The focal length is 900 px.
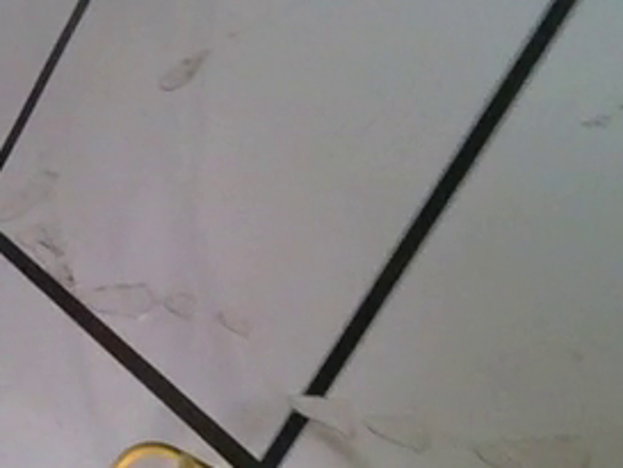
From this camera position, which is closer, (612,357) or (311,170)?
(612,357)

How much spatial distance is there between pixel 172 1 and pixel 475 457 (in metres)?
0.109

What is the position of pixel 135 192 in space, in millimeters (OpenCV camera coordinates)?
(-35, -8, 180)

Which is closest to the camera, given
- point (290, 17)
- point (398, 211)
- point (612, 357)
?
point (612, 357)

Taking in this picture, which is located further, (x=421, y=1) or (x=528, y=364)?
(x=421, y=1)

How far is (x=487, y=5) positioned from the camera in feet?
0.499

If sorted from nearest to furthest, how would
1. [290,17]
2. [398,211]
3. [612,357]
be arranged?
[612,357] < [398,211] < [290,17]

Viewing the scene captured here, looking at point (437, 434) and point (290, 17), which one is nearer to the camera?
point (437, 434)

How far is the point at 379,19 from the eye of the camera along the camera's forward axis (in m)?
0.161

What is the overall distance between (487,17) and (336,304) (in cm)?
5.1

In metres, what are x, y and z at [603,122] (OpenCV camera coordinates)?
(0.041, -0.015, 0.138)

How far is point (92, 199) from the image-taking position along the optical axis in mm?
185

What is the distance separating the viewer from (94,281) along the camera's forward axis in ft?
0.589

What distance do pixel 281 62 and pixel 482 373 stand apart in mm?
68

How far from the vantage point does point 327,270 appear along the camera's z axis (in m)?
0.154

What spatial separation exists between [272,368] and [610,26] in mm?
73

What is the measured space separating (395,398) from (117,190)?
0.244 ft

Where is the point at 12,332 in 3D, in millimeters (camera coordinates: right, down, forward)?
(-65, 21, 188)

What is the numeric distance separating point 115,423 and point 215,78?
0.069 m

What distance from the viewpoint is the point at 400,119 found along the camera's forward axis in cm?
15.4

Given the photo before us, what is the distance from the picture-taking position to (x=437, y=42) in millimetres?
155

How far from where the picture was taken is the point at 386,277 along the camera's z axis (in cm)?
14.8

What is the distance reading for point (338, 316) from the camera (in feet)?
0.495
